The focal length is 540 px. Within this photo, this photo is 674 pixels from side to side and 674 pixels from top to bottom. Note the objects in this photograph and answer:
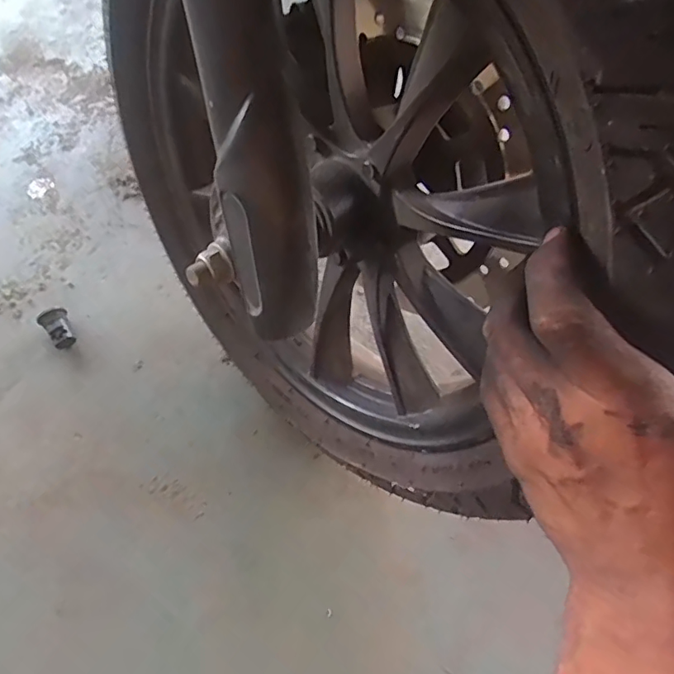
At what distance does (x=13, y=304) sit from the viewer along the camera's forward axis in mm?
557

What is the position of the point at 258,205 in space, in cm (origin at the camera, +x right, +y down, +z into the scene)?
(-3.5, -5.9, 24.2)

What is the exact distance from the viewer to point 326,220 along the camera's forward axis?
315mm

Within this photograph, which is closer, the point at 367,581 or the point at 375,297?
the point at 375,297

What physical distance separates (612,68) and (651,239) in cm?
5.5

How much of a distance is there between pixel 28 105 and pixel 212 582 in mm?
617

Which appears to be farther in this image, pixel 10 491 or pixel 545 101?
pixel 10 491

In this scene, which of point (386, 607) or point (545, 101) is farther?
point (386, 607)

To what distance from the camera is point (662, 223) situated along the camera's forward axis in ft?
0.572

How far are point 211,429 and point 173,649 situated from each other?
17.8 cm

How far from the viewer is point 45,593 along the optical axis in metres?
0.436

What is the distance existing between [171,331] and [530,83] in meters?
0.436

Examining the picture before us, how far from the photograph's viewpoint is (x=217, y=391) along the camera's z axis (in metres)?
0.521

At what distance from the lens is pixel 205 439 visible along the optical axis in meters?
0.502

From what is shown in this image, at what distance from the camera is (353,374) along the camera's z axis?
1.374 ft

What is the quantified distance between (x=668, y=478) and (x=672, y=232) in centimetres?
8.2

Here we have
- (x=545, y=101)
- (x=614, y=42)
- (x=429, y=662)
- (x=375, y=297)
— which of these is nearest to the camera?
(x=614, y=42)

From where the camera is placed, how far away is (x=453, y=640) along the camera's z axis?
42.6cm

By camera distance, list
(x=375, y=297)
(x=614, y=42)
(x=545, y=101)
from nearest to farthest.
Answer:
1. (x=614, y=42)
2. (x=545, y=101)
3. (x=375, y=297)

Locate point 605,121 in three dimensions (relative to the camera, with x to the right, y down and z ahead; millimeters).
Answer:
(83, -67, 169)

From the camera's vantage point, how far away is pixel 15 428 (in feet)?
1.641

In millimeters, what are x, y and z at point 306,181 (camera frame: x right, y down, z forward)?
(-14, -70, 245)

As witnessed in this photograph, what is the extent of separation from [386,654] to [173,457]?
9.59 inches
